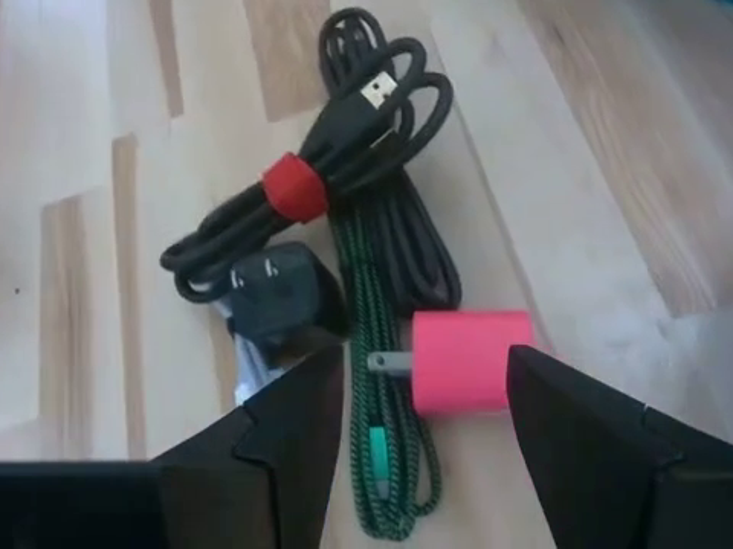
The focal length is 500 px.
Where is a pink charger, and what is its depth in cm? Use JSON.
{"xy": [464, 340], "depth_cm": 15.9}
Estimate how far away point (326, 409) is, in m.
0.09
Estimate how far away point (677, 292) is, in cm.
18.1
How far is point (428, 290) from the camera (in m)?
0.18
